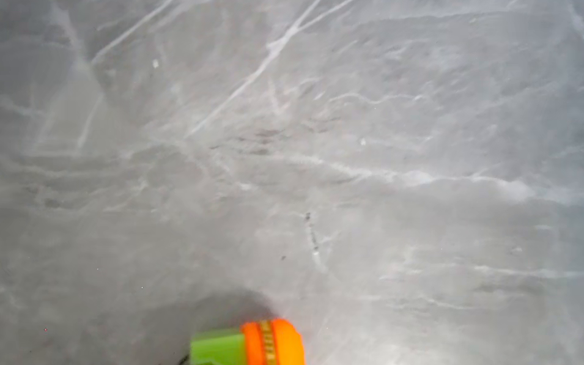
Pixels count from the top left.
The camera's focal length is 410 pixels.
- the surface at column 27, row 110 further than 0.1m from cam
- yes
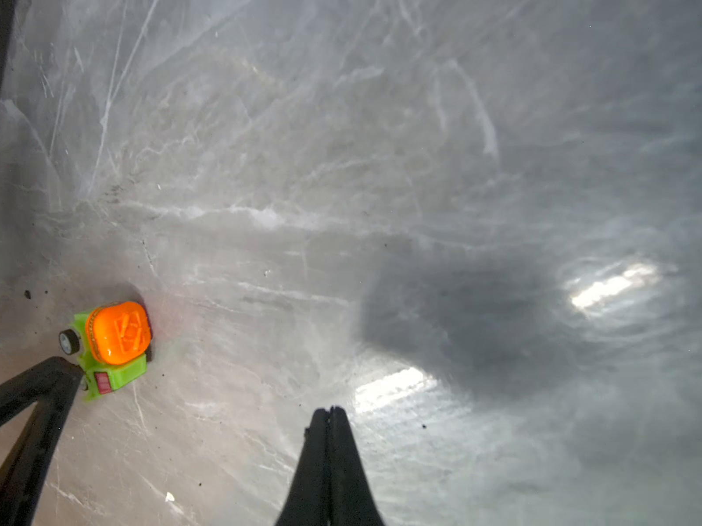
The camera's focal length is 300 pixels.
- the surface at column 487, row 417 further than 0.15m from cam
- no
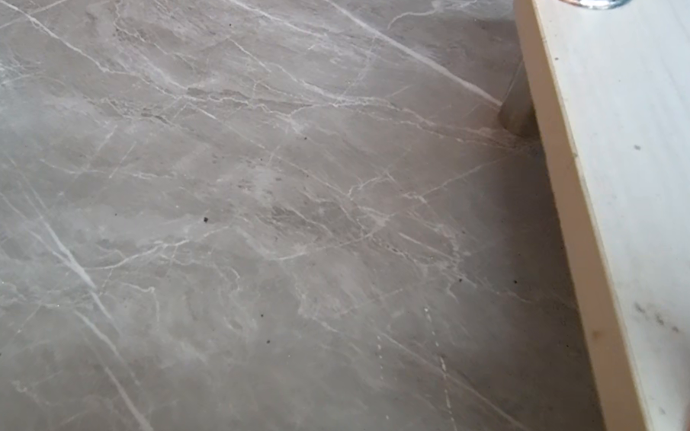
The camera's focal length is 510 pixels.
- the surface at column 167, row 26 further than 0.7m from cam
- no
